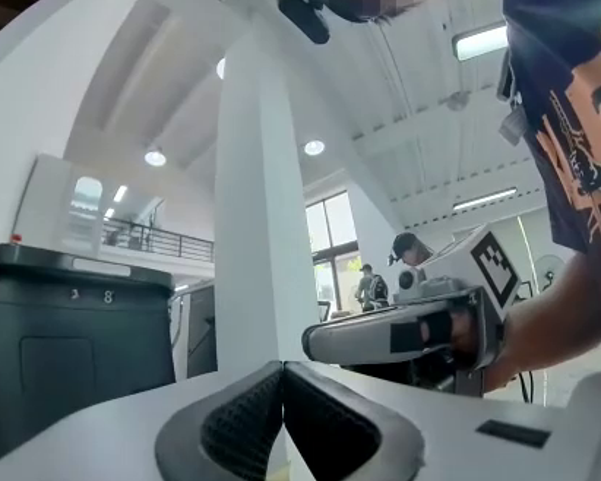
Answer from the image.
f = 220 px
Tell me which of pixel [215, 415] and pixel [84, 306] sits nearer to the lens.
Closer: pixel [215, 415]
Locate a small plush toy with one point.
No small plush toy in view, so I can't say.
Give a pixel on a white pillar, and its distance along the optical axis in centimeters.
[259, 202], 62.0 cm
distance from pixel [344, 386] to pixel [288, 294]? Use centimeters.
Looks like 46.8 cm.
